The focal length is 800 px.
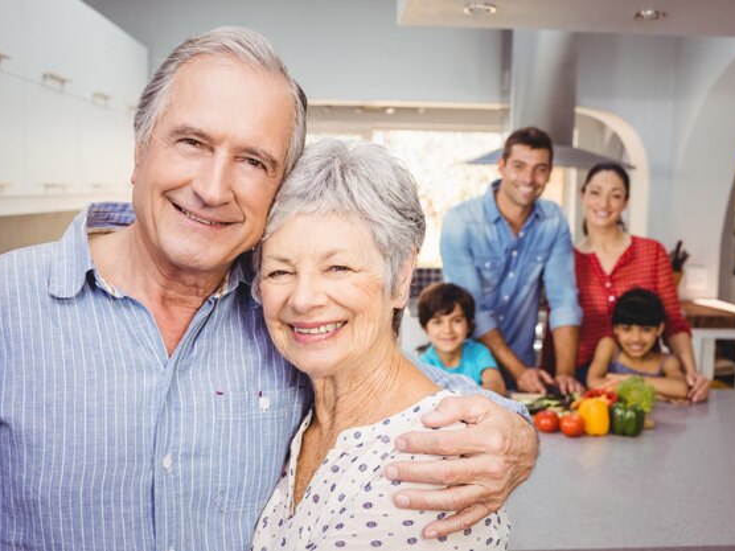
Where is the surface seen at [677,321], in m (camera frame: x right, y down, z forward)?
(1.06, 0.16, 2.74)

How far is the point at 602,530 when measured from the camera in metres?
1.58

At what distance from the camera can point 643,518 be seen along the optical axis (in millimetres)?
1629

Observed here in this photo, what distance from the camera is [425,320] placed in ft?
8.66

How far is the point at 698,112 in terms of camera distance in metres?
4.62

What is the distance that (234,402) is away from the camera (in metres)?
1.15

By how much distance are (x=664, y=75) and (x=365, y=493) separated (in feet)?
15.1

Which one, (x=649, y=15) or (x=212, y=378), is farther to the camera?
(x=649, y=15)

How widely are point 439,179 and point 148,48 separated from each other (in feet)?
8.44

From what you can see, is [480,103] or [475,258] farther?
[480,103]

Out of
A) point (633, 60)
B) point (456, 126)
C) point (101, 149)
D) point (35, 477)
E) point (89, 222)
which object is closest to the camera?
point (35, 477)

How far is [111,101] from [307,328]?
140 inches

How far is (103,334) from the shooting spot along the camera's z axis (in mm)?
1106

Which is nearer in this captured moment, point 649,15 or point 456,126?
point 649,15

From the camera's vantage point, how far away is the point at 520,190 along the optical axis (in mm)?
2726

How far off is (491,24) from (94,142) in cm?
221

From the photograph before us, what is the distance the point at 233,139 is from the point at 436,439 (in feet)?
1.57

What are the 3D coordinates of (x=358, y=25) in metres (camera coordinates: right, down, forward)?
(-0.05, -1.55, 4.97)

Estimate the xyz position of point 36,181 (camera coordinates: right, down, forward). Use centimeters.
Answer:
(-137, -39, 335)

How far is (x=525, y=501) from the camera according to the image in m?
1.71

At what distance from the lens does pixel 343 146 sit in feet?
3.75

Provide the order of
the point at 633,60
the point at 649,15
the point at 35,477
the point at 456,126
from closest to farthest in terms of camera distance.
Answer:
the point at 35,477, the point at 649,15, the point at 633,60, the point at 456,126

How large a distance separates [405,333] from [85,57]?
2.08 m
